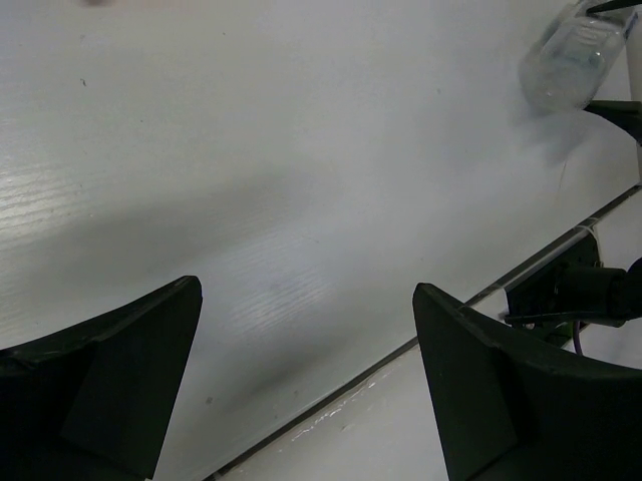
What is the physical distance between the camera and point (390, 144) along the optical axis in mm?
318

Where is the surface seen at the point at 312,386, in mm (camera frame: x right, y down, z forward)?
(-6, 102, 281)

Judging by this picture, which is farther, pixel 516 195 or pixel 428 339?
pixel 516 195

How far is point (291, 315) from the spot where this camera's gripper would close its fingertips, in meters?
0.126

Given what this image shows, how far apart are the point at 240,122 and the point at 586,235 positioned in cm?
46.1

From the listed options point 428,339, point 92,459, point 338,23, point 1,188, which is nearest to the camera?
point 92,459

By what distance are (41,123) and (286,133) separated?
137mm

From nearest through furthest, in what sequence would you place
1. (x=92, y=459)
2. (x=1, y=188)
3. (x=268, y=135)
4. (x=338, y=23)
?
1. (x=92, y=459)
2. (x=1, y=188)
3. (x=268, y=135)
4. (x=338, y=23)

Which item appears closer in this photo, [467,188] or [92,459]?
[92,459]

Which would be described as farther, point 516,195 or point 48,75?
point 516,195

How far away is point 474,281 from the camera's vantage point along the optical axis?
1.248 ft

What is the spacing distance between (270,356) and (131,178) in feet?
0.456

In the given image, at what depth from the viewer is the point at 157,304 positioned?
4.46 inches

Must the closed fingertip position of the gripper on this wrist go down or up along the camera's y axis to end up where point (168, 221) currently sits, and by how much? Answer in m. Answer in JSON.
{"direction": "up", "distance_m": 0.029}

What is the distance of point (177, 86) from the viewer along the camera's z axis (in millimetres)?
226

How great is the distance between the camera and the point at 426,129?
34.0cm

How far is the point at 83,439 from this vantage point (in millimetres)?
79

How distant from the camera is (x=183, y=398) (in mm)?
231

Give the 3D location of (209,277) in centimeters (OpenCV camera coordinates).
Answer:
(-6.8, 2.0, 23.9)

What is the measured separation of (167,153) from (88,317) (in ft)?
0.322

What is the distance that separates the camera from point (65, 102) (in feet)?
0.646

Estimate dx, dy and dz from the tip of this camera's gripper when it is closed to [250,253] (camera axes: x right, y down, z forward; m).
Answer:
(-0.039, -0.011, 0.104)

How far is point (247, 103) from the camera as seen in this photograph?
25.0 cm

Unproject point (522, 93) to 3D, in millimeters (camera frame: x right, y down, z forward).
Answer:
(216, -162, 420)

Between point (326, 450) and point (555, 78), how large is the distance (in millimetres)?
451

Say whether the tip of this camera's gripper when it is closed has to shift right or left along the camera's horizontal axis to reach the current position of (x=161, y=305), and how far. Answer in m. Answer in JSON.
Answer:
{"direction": "left", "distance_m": 0.041}

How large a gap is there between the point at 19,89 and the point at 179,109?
7.4 centimetres
